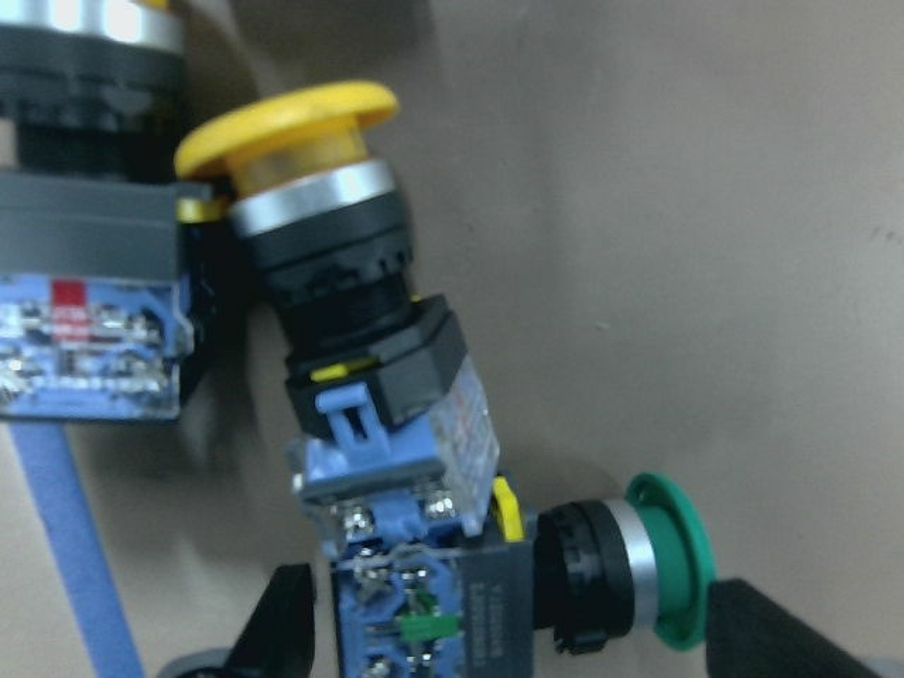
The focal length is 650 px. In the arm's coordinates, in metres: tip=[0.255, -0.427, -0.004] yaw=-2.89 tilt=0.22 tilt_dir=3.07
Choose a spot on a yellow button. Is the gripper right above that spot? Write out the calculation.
Yellow button: pixel (305, 122)
Going straight down, the gripper lands at: (506, 576)
Error right in the picture ≈ -0.040 m
Error up in the picture ≈ 0.101 m
Picture right, in the arm's axes = (cos(yaw), sin(yaw)) = (cos(-2.89), sin(-2.89)) = (-0.969, -0.249)
Picture up, in the arm's axes = (-sin(yaw), cos(yaw)) = (0.249, -0.969)
Move = error right · picture right + error up · picture up = -0.040 · (-0.969, -0.249) + 0.101 · (0.249, -0.969) = (0.064, -0.088) m
New position = tip + move = (0.255, -0.427) + (0.064, -0.088) = (0.319, -0.515) m
Distance to move = √(0.064² + (-0.088)²) = 0.109 m
Lined up (within 0.02 m)? 0.109 ≥ 0.02, so no
